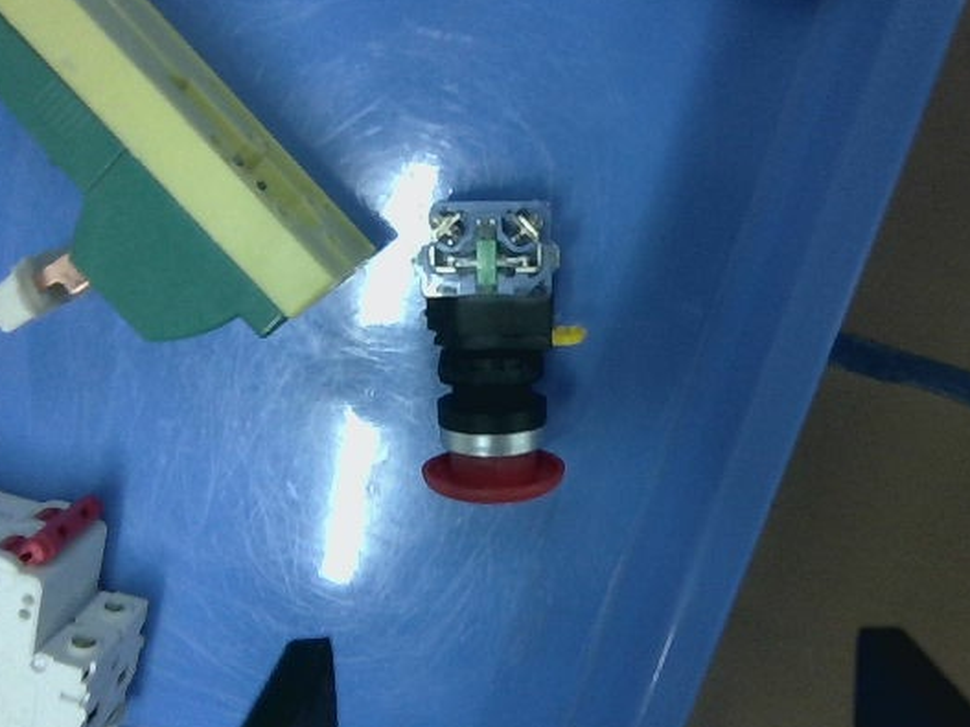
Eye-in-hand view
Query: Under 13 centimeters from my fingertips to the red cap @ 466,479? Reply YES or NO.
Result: YES
